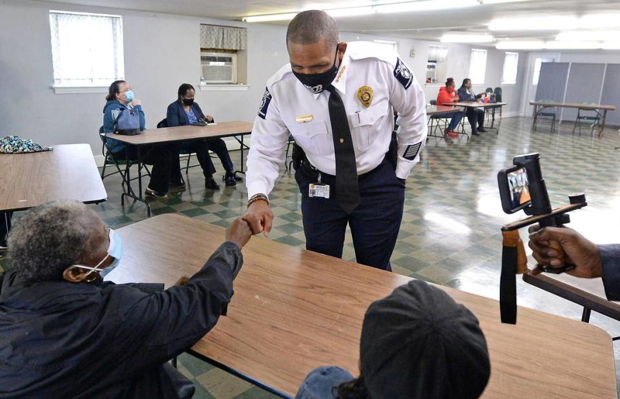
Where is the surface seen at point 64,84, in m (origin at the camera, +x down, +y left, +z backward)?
(-1.52, 3.25, -6.20)

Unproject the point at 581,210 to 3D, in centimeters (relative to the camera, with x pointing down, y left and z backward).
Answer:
(12, -293, -505)

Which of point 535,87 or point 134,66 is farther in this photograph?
point 535,87

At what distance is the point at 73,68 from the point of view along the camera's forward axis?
6250 mm

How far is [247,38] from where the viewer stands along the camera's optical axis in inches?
320

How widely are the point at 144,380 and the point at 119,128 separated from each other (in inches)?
163

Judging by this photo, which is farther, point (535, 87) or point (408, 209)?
point (535, 87)

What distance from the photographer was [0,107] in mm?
5699

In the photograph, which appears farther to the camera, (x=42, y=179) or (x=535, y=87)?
(x=535, y=87)

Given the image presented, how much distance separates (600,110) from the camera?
528 inches

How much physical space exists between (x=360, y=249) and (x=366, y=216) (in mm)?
153

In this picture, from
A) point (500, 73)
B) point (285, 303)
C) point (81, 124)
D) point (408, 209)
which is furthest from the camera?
point (500, 73)

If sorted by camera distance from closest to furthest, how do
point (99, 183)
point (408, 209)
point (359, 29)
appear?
point (99, 183) < point (408, 209) < point (359, 29)

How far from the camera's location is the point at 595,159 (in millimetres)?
8305

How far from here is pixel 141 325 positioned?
100 centimetres

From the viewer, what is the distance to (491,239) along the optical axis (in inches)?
162

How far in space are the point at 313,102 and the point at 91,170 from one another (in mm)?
1929

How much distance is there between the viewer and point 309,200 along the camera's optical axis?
188 centimetres

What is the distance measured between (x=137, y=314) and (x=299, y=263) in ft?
2.36

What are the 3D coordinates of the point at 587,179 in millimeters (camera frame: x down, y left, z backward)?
(-278, -3914, -6605)

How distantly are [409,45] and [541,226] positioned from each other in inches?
439

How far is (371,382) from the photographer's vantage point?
682 millimetres

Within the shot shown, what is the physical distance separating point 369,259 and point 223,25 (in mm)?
6789
